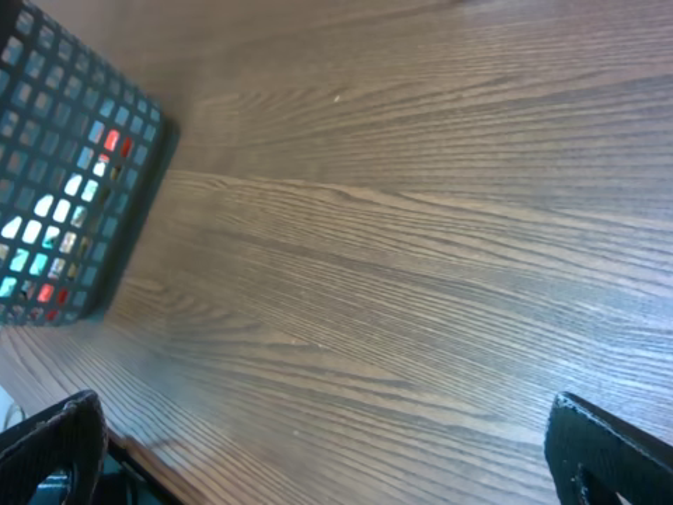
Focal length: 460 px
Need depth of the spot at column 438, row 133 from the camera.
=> 435 millimetres or so.
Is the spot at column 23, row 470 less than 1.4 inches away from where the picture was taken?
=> no
